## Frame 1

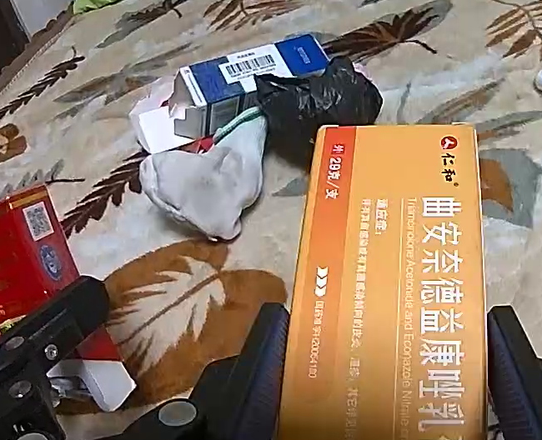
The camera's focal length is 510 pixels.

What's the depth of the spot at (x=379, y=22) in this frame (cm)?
44.1

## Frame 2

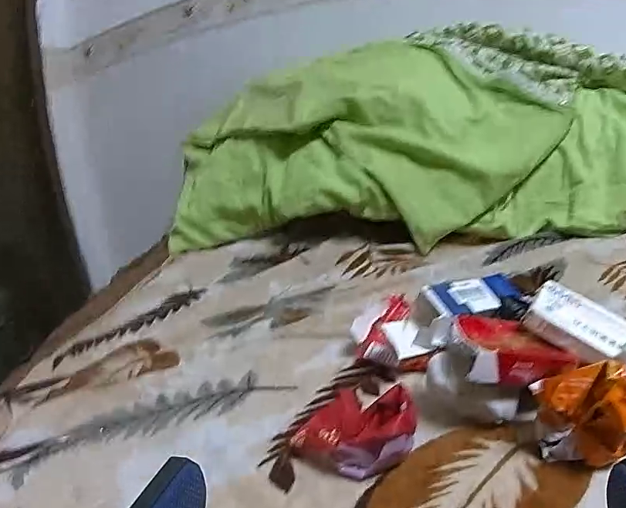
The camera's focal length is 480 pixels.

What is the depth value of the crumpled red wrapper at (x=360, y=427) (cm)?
26.3

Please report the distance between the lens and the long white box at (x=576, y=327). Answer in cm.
28.2

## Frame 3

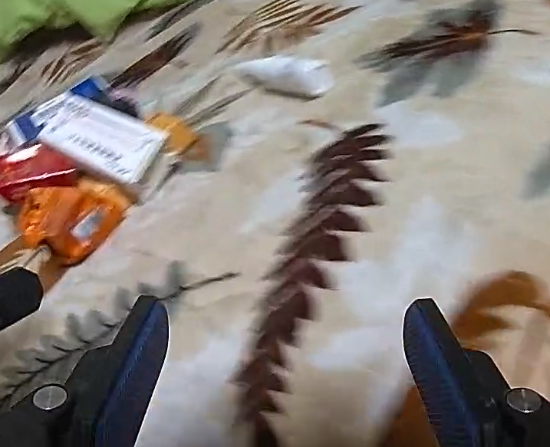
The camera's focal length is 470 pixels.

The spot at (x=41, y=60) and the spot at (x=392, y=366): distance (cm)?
74.1

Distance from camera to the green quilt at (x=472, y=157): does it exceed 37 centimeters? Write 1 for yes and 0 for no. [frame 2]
1

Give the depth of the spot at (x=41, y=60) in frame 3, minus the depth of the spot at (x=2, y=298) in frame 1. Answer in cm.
51.0

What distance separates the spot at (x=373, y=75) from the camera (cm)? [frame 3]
36.3

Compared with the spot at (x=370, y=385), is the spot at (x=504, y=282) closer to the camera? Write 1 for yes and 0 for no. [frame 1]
0

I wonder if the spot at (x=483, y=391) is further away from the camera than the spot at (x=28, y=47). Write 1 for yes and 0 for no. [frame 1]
0

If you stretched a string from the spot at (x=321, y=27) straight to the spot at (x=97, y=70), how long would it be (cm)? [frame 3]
32.3

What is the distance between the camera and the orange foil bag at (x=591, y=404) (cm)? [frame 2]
21.7

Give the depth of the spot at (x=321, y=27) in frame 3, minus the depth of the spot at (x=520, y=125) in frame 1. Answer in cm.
15.8

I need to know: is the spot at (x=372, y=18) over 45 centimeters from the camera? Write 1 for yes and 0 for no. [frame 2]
1

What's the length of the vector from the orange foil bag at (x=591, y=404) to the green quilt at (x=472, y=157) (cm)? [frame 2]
48.4

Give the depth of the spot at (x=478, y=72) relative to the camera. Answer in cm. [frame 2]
72.5

